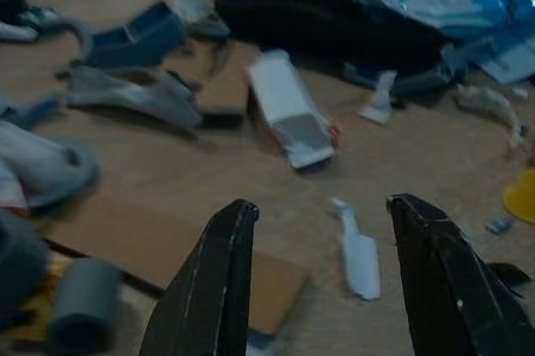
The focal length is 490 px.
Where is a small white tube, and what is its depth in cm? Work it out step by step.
Position in the image: (356, 264)
Endpoints: (342, 251), (376, 245)
Span in pixels = sqrt((376 - 342)^2 + (251 - 245)^2) = 35 px
True span ≈ 1.9 cm
Depth = focal length * true span / span in pixels = 490 * 1.9 / 35 = 26.6 cm
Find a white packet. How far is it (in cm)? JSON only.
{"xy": [291, 108], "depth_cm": 33.7}
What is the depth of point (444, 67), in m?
0.375
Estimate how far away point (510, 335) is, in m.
0.068
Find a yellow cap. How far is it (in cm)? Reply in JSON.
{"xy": [533, 196], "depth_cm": 28.0}
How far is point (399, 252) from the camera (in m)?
0.107
